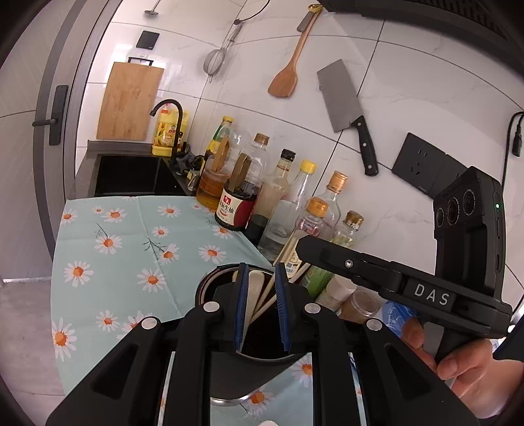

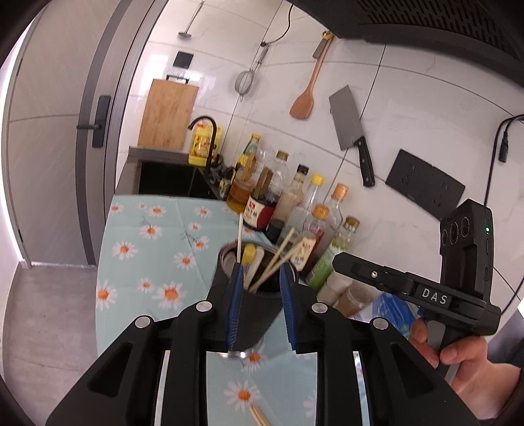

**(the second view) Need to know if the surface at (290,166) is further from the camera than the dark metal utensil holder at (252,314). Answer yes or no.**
yes

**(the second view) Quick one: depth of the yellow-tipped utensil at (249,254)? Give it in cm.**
about 28.8 cm

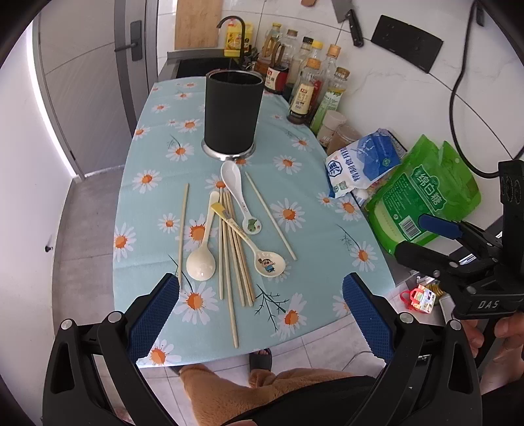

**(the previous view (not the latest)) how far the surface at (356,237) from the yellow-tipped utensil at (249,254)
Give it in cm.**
about 29.9 cm

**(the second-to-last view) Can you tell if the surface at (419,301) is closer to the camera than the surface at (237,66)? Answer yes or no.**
yes

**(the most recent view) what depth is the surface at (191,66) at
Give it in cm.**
about 86.7 cm

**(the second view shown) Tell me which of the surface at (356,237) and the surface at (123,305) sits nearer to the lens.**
the surface at (123,305)

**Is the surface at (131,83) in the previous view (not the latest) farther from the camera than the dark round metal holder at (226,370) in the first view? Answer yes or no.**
yes

